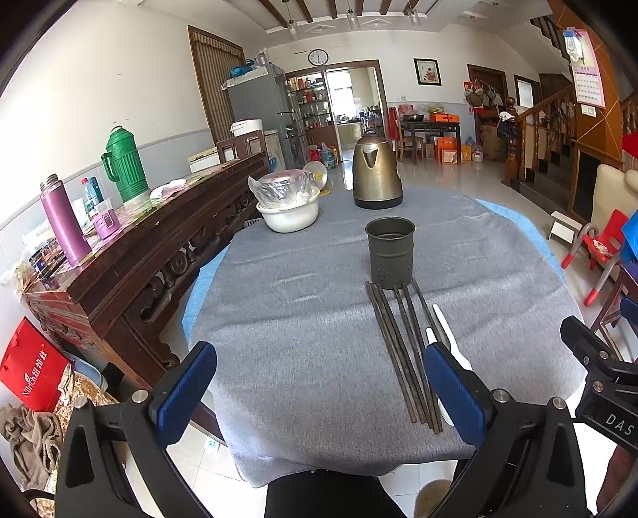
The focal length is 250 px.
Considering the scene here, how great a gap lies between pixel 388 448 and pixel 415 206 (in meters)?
0.56

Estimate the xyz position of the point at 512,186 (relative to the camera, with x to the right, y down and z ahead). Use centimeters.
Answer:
(235.9, -105.1, 212.8)

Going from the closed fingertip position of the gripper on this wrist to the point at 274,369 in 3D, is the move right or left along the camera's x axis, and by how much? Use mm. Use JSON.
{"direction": "left", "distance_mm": 57}

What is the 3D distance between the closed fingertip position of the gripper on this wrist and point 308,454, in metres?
0.18

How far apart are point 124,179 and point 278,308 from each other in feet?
2.82

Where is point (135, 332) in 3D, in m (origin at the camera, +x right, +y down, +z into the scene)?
(-0.338, 0.110, 0.351)

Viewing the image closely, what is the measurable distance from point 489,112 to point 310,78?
3440 mm

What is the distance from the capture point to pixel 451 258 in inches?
16.02

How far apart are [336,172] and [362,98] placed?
1.89m

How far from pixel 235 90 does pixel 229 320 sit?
3.16m

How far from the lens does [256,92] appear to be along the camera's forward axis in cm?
231.5

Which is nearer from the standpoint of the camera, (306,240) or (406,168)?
(306,240)

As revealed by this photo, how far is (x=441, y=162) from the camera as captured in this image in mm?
3246

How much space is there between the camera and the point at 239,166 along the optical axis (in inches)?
29.98

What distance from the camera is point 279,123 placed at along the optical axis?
2.56 metres

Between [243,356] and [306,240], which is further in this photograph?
[306,240]

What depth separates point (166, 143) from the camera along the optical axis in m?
1.44

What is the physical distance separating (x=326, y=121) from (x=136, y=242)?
4538 mm

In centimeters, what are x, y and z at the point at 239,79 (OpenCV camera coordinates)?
(-97.5, -240.4, 219.7)

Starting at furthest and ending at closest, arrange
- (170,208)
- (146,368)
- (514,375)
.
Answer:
(170,208)
(146,368)
(514,375)

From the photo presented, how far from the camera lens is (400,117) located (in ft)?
11.06

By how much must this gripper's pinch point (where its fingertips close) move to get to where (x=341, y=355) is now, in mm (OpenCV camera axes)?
(30, 72, 174)

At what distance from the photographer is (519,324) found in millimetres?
260

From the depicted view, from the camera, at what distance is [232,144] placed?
1.63 metres

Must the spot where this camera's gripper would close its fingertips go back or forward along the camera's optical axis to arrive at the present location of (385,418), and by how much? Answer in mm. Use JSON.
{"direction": "forward", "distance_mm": 94}

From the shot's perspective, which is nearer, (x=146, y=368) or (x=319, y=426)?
(x=319, y=426)

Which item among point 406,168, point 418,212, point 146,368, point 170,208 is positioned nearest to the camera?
point 146,368
